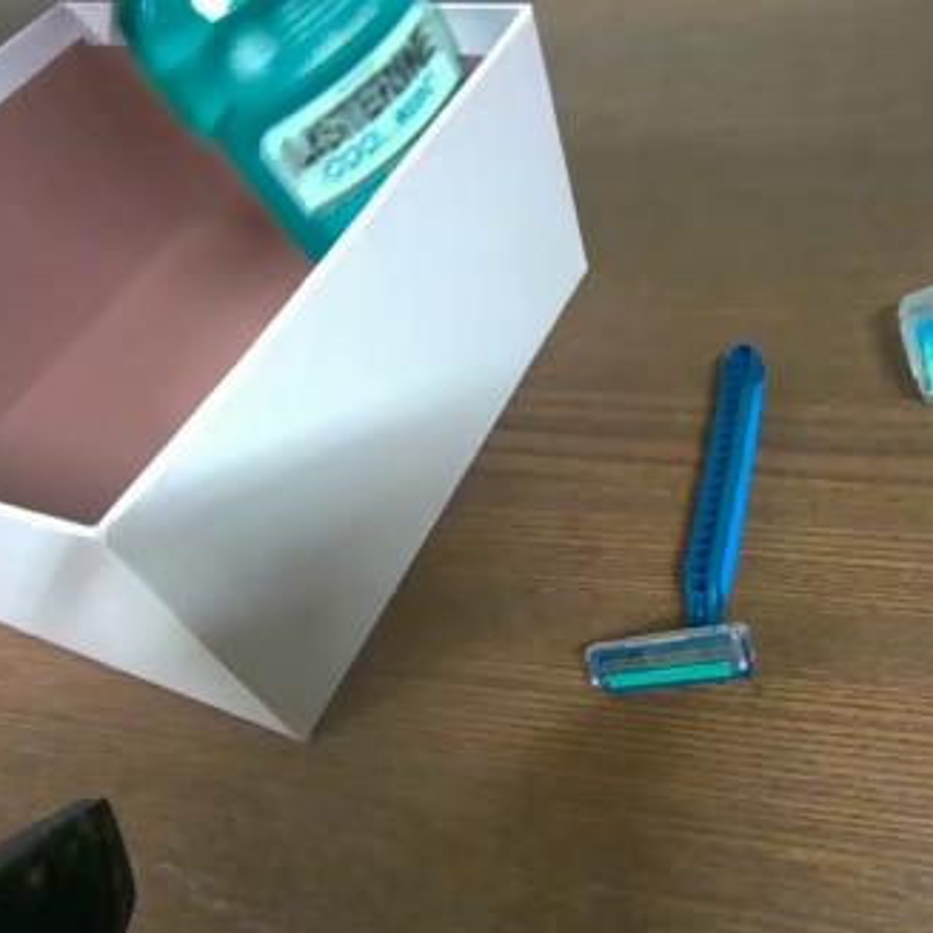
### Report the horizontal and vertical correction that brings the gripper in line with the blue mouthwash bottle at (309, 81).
Left by 6.3 cm and up by 7.3 cm.

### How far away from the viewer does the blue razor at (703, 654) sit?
21.6 cm.

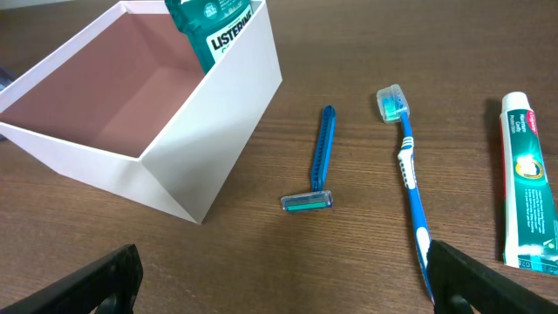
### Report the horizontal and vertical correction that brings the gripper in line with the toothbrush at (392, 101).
Right by 10.6 cm and up by 0.9 cm.

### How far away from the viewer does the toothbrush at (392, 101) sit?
26.0 cm.

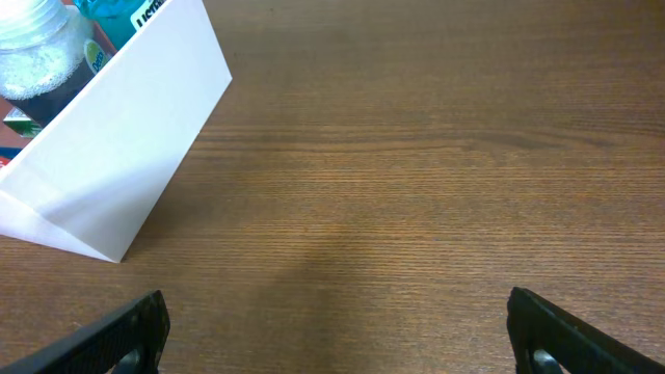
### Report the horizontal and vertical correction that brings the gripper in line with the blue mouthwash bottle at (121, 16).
Left by 12.8 cm and up by 8.1 cm.

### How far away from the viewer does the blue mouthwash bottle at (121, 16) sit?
20.3 cm.

